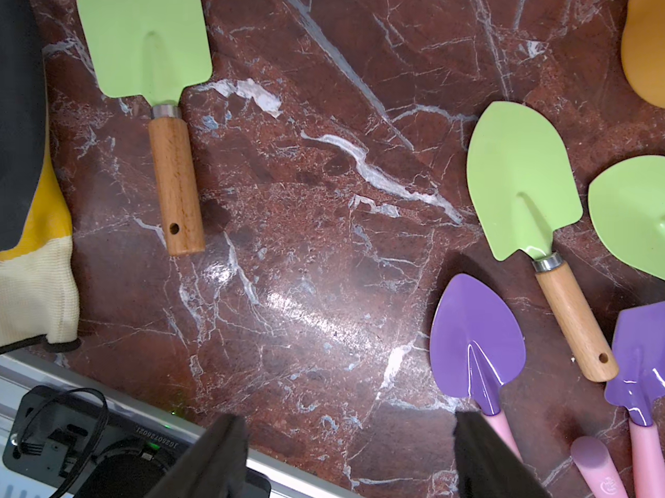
Is the gripper on the left-hand side of the purple shovel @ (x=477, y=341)? Reply YES or NO.

YES

Take the wooden handle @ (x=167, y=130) as the reference point: in the frame, is the purple shovel up or down from it?

down

For the purple shovel to end up at the wooden handle, does it shift right or left?

left

